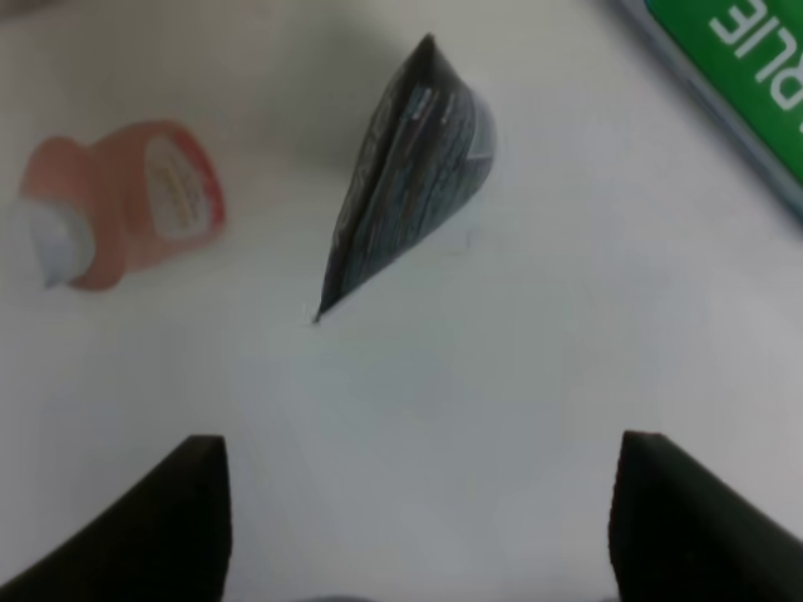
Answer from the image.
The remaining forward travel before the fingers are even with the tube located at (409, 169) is 113 millimeters.
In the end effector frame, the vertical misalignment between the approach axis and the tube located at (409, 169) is 28 millimeters up.
